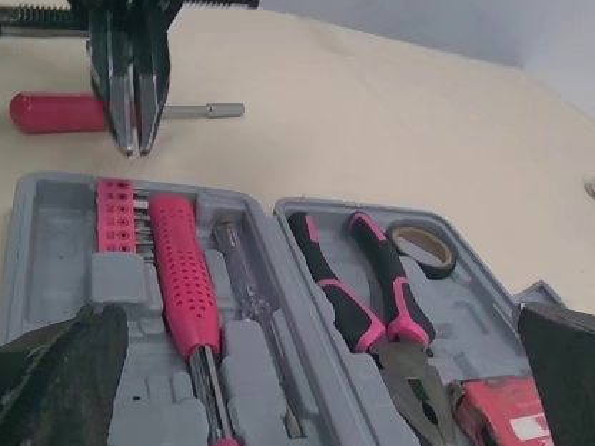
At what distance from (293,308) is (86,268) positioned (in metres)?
0.091

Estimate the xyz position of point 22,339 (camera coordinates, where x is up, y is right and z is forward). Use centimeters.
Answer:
(-1.6, -3.7, 7.5)

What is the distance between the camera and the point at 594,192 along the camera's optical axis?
1.833ft

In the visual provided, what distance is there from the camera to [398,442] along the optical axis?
20.2 centimetres

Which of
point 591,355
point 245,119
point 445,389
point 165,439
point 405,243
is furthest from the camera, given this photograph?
point 245,119

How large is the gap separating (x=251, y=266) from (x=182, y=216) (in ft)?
0.136

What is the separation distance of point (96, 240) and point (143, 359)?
0.068m

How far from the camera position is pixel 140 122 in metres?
0.252

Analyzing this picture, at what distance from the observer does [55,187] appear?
0.874ft

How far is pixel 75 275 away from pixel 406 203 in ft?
0.800

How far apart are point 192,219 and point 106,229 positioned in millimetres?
43

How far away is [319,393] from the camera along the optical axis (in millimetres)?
209

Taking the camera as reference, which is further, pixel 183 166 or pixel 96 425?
pixel 183 166

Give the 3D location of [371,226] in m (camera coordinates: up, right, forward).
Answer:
(-0.002, 0.040, 0.313)

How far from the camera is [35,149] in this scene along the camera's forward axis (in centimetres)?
31.7

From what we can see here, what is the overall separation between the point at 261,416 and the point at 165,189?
0.443 feet

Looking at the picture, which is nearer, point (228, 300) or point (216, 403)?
point (216, 403)

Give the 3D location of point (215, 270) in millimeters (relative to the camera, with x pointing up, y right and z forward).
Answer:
(-22, -38, 260)

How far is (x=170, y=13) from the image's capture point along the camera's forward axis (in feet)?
0.904

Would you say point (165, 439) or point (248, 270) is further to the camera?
point (248, 270)

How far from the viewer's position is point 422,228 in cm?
35.0

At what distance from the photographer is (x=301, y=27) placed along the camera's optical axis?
71.1 centimetres

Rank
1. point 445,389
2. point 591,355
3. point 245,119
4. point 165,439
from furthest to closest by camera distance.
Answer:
point 245,119 > point 445,389 > point 165,439 > point 591,355
